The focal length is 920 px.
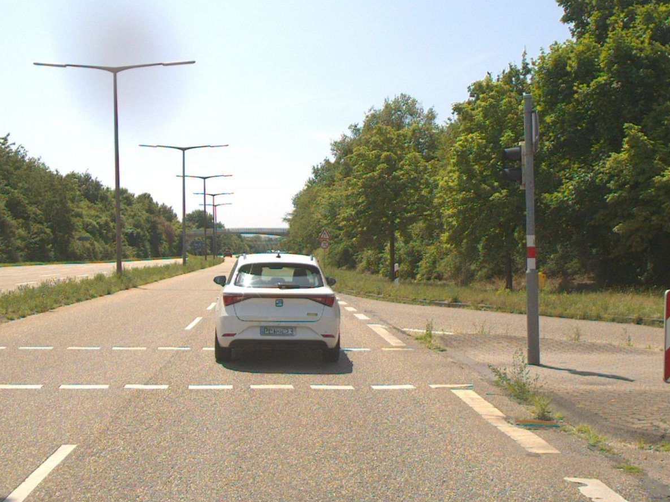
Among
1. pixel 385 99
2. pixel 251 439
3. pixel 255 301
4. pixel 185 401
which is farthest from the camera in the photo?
pixel 385 99

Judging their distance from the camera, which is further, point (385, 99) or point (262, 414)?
point (385, 99)

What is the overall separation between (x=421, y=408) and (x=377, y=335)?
7.53 metres

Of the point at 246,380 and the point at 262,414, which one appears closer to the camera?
the point at 262,414

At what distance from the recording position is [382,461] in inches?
263

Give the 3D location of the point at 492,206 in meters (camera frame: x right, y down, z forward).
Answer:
(5.84, -1.59, 34.32)

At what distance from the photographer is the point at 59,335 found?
51.8ft

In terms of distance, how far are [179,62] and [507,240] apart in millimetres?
15690

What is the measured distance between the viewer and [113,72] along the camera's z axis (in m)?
38.5

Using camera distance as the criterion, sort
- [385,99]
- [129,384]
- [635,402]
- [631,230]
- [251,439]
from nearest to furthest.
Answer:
1. [251,439]
2. [635,402]
3. [129,384]
4. [631,230]
5. [385,99]

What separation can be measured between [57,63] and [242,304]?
29797 millimetres

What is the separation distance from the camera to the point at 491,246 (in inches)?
1339

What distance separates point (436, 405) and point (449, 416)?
0.72m

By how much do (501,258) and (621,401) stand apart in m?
24.8

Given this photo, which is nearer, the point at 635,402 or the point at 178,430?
the point at 178,430

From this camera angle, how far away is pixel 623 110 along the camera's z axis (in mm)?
30700

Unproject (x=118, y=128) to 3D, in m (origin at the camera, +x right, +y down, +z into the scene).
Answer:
(-9.22, -4.99, 38.60)

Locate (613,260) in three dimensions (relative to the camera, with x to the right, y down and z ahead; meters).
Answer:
(10.30, 0.33, 34.50)

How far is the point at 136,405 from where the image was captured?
29.0ft

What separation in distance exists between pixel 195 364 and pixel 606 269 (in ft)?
84.0

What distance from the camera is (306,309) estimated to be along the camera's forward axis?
453 inches

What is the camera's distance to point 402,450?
23.3 ft

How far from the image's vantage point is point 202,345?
14.5 meters
